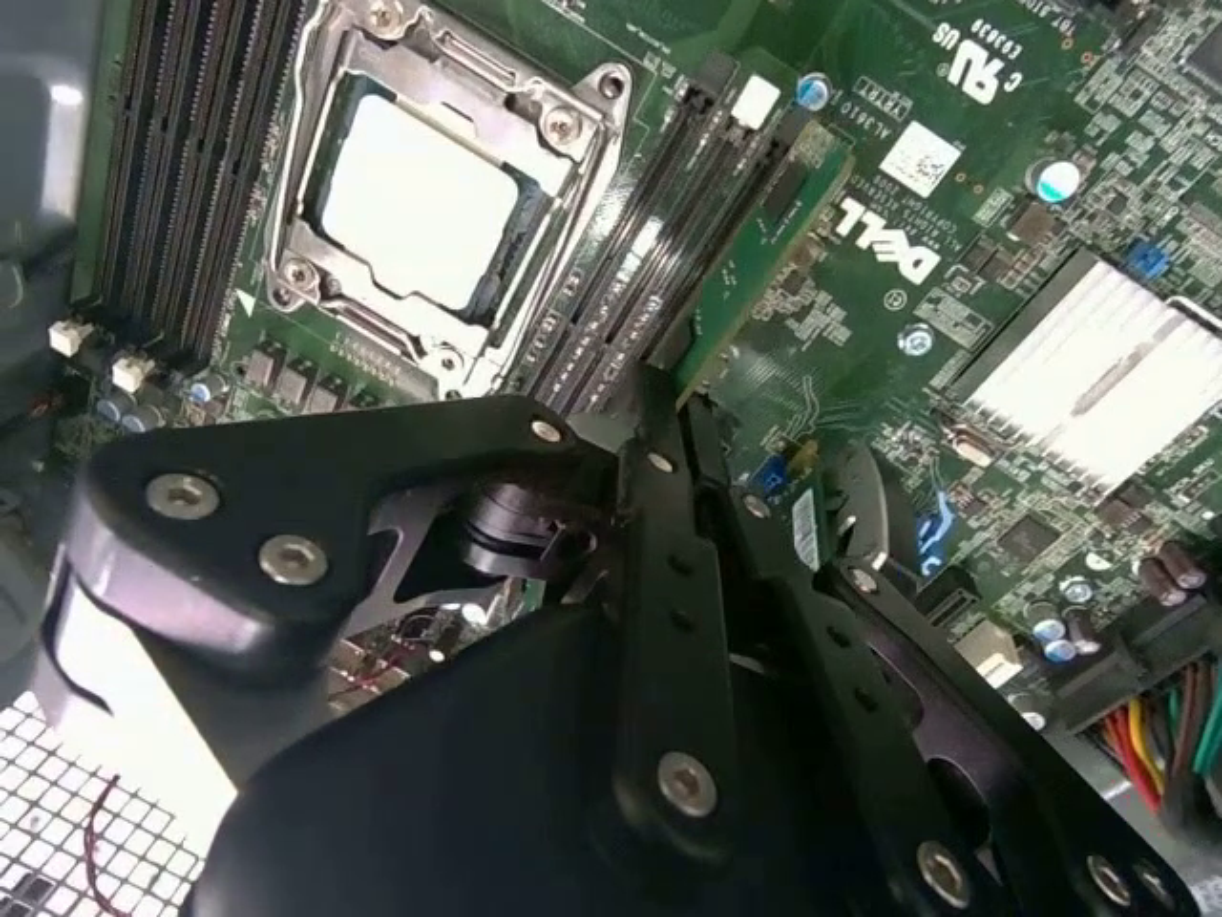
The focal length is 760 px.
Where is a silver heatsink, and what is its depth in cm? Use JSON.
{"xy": [1110, 371], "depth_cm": 16.5}
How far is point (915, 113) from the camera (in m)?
0.161
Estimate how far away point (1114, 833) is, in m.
0.088
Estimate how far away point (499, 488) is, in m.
0.113
